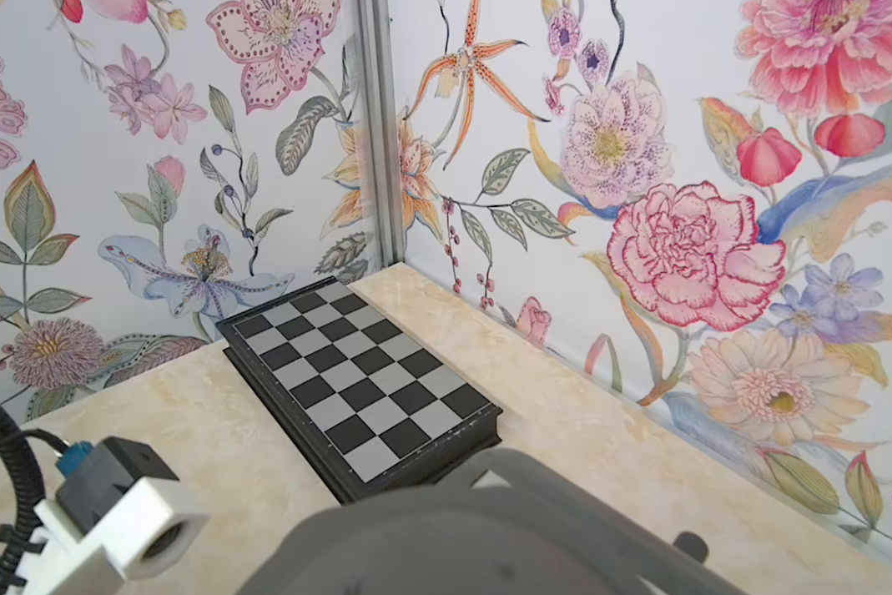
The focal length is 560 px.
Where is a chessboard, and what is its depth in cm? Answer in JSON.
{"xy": [374, 409], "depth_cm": 53.9}
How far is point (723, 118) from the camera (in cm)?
43.3
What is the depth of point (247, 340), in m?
0.630
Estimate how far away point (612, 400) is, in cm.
59.6
